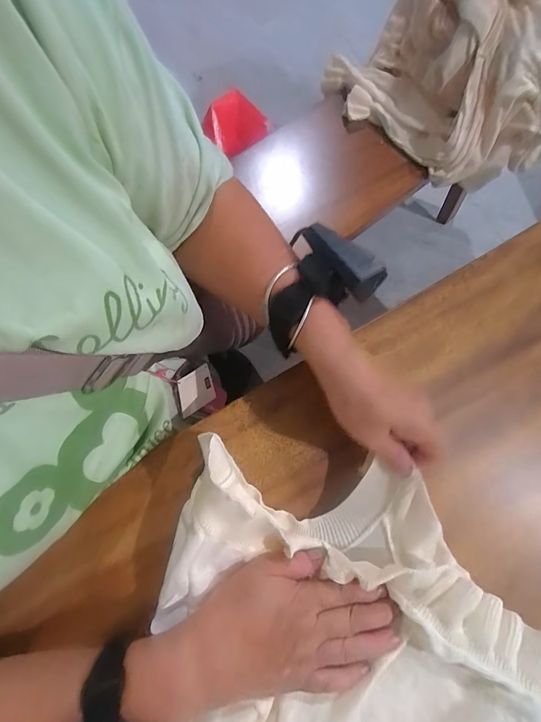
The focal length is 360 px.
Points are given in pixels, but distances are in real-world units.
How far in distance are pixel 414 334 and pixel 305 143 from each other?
669 millimetres

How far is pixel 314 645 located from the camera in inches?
10.21

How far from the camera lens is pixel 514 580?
0.32 meters

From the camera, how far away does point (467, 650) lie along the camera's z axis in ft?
0.88

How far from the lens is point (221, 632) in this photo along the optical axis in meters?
0.24

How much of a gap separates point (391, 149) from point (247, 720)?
0.91m

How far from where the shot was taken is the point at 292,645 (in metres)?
0.25

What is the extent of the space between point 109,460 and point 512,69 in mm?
902

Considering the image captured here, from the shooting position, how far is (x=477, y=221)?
1.31 m

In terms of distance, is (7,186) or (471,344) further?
(471,344)

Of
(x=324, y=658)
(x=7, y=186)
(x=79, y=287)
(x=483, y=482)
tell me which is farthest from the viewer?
(x=483, y=482)

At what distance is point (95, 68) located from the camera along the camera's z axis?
0.16m

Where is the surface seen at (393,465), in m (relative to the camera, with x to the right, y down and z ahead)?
(0.097, 0.084, 0.288)

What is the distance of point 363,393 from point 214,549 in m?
0.16

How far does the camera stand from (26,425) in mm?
209

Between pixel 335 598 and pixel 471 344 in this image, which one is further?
pixel 471 344

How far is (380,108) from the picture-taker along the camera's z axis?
0.76 metres

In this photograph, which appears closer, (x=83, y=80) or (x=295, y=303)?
(x=83, y=80)

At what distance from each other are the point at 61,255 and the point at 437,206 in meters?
1.29

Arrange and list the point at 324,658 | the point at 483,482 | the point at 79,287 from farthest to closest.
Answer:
1. the point at 483,482
2. the point at 324,658
3. the point at 79,287

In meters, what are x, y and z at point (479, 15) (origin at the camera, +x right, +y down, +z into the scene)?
(0.347, -0.573, 0.607)

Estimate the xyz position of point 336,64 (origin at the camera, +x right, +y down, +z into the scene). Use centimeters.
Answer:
(14.1, -63.7, 77.8)

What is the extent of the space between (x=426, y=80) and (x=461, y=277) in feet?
1.97
